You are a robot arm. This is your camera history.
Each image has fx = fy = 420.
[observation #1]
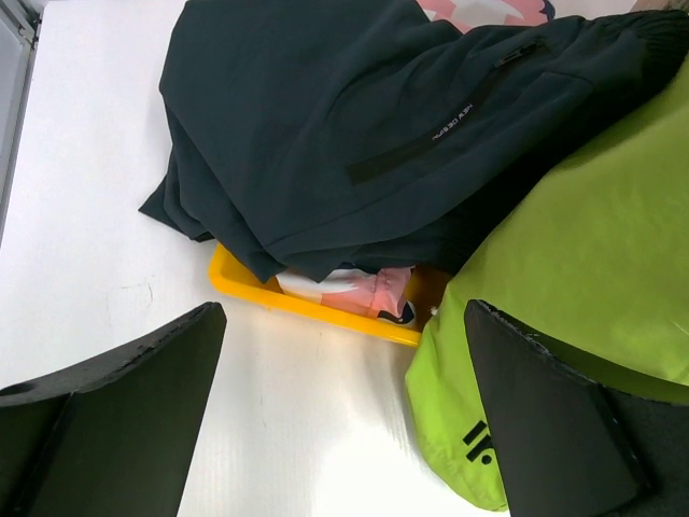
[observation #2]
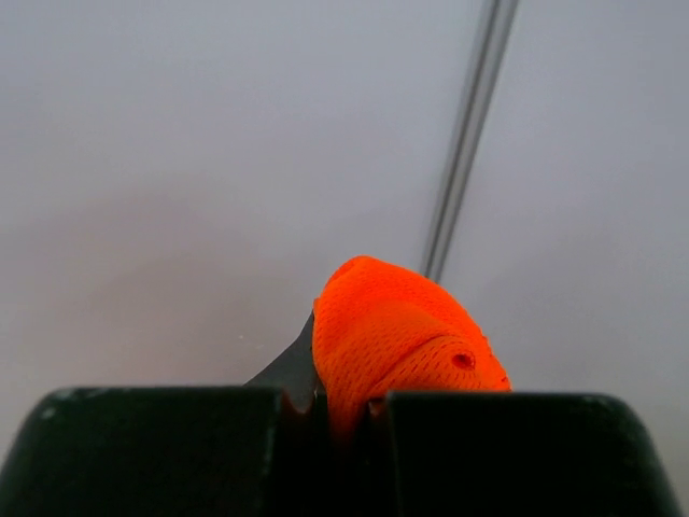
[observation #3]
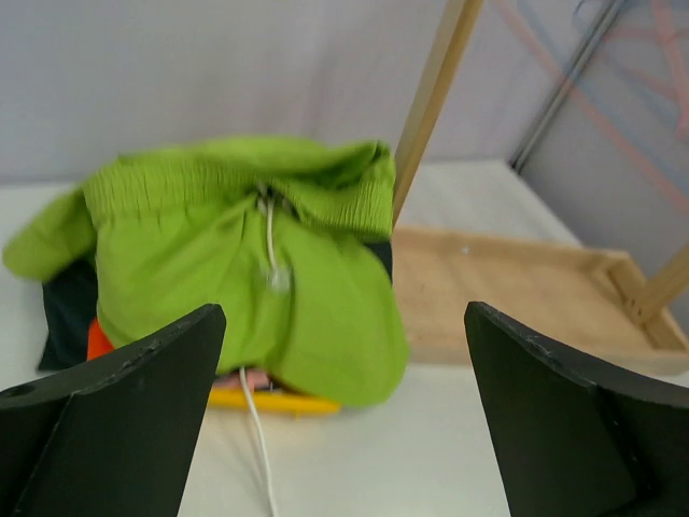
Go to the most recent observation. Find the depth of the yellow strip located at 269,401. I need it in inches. It's roughly 18.2 inches from the lens.
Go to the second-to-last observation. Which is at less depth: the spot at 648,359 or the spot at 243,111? The spot at 243,111 sits closer.
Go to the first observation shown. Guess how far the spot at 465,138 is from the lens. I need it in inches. About 12.0 inches.
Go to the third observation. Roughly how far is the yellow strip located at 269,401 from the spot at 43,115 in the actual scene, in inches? ~20.2 inches
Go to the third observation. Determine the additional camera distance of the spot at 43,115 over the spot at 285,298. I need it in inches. By about 5.7 inches.
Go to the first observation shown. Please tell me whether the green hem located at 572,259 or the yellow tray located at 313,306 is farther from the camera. The yellow tray, I'd say.
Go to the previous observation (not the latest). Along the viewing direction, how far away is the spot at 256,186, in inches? Depth: 16.8 inches.
